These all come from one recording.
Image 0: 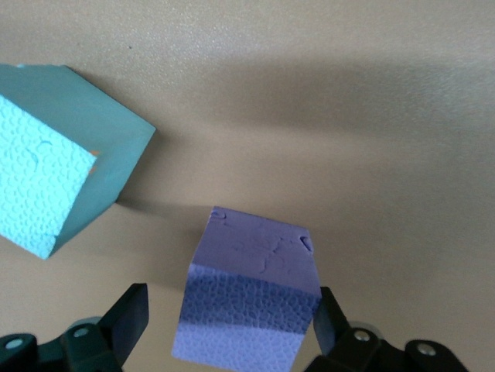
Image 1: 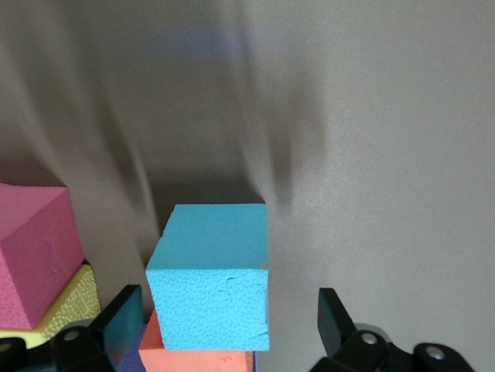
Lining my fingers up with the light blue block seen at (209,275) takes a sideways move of 8 mm left.
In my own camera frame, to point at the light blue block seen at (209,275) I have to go up.
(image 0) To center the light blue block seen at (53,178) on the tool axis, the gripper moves 66 mm left and 70 mm up.
